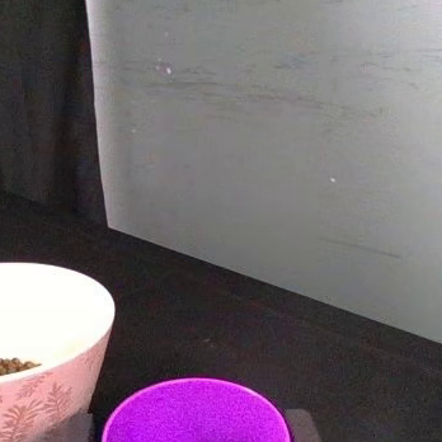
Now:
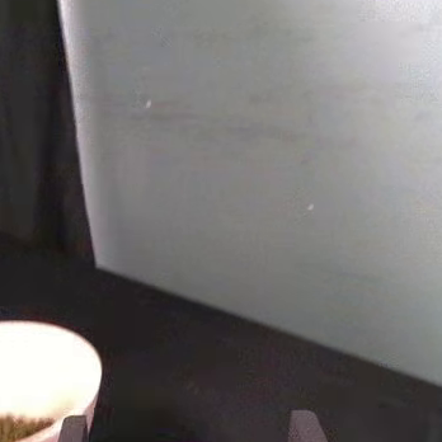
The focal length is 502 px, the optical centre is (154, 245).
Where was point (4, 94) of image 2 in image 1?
[21, 56]
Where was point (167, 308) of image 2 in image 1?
[181, 268]
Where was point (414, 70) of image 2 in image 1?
out of view
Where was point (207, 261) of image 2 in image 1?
[221, 234]
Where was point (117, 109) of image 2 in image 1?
[136, 76]
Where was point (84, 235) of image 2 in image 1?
[96, 204]
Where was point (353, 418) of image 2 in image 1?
[377, 380]
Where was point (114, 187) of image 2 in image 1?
[129, 157]
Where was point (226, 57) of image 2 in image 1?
[252, 21]
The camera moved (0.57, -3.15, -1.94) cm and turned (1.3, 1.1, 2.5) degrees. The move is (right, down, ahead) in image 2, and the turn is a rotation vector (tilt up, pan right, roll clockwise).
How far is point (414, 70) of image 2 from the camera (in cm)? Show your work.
In image 1: out of view, so can't triangulate
Depth by eye ≈ 60.1 cm
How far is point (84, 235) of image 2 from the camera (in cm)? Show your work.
In image 1: (96, 204)
Lens distortion: small
Without the rotation = (96, 204) rotated by (-1.3, -1.1, -2.5) degrees = (85, 218)
Shift in y = 218 - 235 = -17 px
Pixels from centre = 218 - 245 = -27 px
Depth = (focal length * move down - pixels from centre * move ahead) / shift = (502 * (-3.15) - (-27) * (-1.94)) / (-17) = (-1581.3 - 52.38) / (-17) = -1633.68 / (-17) = 96.1 cm
